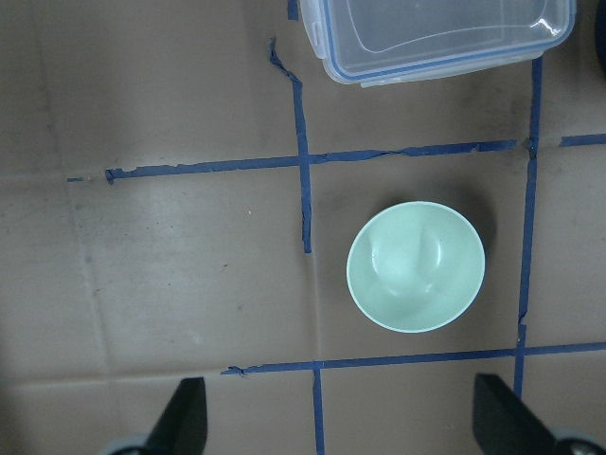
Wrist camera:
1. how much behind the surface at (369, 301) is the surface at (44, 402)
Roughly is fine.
Along the optical axis, the surface at (44, 402) is offset behind the surface at (369, 301) by 68 millimetres.
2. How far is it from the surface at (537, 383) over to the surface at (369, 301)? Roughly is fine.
The distance from the surface at (537, 383) to the surface at (369, 301) is 243 millimetres.
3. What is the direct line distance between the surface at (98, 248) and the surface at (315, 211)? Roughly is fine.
Measured point to point, the surface at (98, 248) and the surface at (315, 211) are 238 millimetres apart.
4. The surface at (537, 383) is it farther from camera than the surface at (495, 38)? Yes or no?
yes
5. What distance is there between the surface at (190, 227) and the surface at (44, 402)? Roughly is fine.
The surface at (190, 227) and the surface at (44, 402) sit about 288 millimetres from each other.
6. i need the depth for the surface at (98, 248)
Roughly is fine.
The estimated depth of the surface at (98, 248) from the camera is 474 millimetres.
